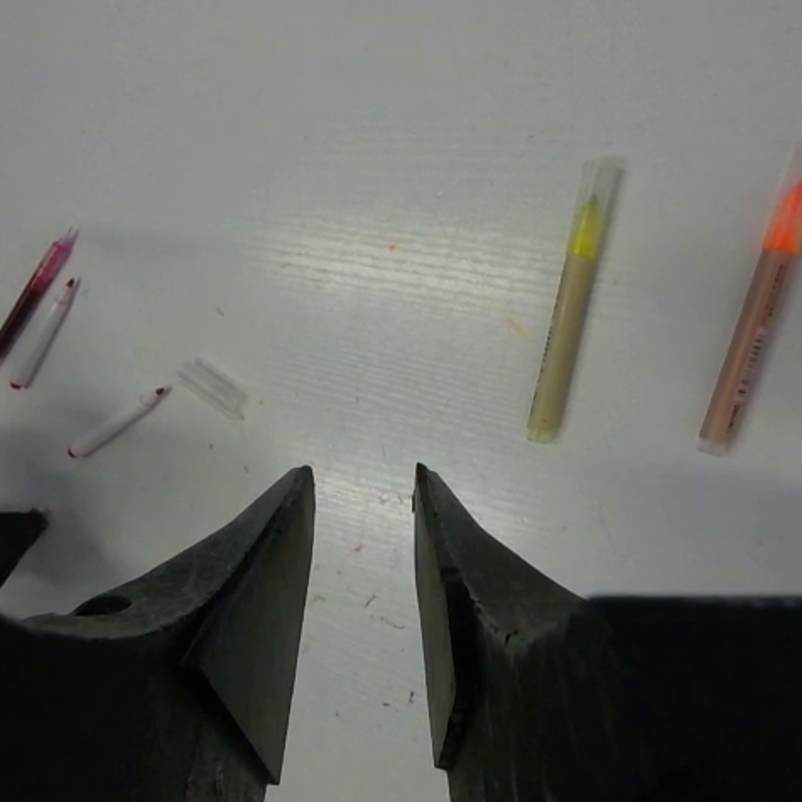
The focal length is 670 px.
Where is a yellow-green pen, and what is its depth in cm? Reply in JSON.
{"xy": [601, 173], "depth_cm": 27.6}
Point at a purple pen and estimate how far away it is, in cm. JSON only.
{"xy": [54, 260], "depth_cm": 41.1}
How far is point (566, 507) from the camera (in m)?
0.294
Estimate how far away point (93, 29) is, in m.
0.388
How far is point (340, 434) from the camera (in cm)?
33.9
